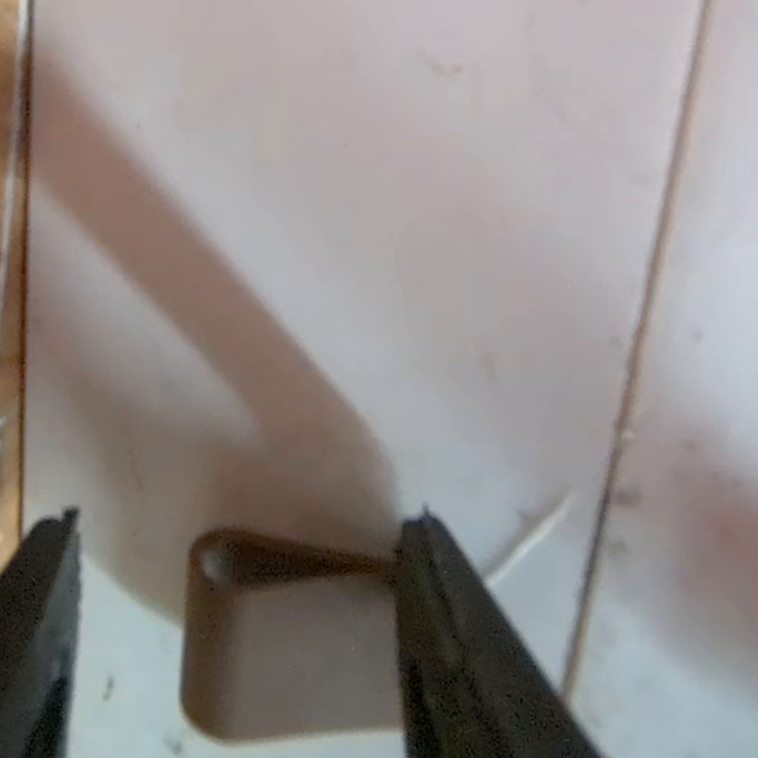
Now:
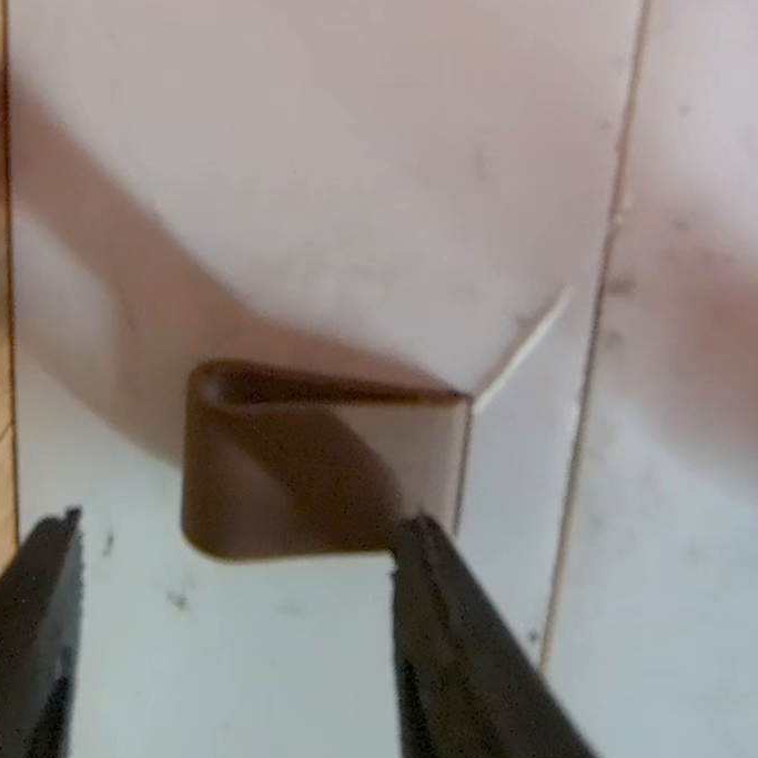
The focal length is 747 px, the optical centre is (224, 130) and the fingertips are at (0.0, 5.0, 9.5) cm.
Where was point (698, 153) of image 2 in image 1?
[710, 379]
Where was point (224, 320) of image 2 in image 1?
[229, 489]
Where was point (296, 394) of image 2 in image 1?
[298, 565]
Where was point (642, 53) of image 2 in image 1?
[655, 278]
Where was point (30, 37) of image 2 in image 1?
[51, 216]
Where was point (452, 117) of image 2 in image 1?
[463, 330]
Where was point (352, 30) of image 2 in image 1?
[368, 238]
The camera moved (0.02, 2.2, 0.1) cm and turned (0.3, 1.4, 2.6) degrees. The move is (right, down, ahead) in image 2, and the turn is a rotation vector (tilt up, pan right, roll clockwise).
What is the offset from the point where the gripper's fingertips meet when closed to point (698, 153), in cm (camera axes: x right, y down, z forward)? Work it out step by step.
In image 1: (710, 379)
Lens distortion: small
With the camera's turn undone = (710, 379) rotated by (-0.3, -1.4, -2.6) degrees = (696, 358)
Parallax in y = 358 - 153 = 205 px
Pixels from centre = 358 - 130 = 228 px
Depth = (focal length * move down - pixels from centre * move ahead) / parallax = (747 * 2.2 - 228 * 0.1) / 205 = (1643.4 - 22.8) / 205 = 1620.6 / 205 = 7.9 cm
Right of the camera = (x - centre x) * depth / focal length = (698 - 224) * 7.9 / 747 = 5.0 cm
Down from the camera = (y - centre y) * depth / focal length = (153 - 130) * 7.9 / 747 = 0.2 cm
From the fingertips = (right, down, depth) - fingertips = (5.0, 0.2, 7.9) - (0.0, 5.0, 9.5) = (5.0, -4.8, -1.6) cm
Between the fingers? no
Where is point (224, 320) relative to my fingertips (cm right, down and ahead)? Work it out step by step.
In image 1: (229, 489)
Lens distortion: small
With the camera's turn undone = (229, 489) rotated by (-0.3, -1.4, -2.6) degrees = (227, 494)
Parallax in y = 494 - 320 = 174 px
Pixels from centre = 494 - 130 = 364 px
Depth = (focal length * move down - pixels from centre * move ahead) / parallax = (747 * 2.2 - 364 * 0.1) / 174 = (1643.4 - 36.4) / 174 = 1607 / 174 = 9.2 cm
Right of the camera = (x - centre x) * depth / focal length = (224 - 224) * 9.2 / 747 = 0.0 cm
Down from the camera = (y - centre y) * depth / focal length = (320 - 130) * 9.2 / 747 = 2.3 cm
From the fingertips = (right, down, depth) - fingertips = (0.0, 2.3, 9.2) - (0.0, 5.0, 9.5) = (0.0, -2.7, -0.3) cm
Between the fingers? no
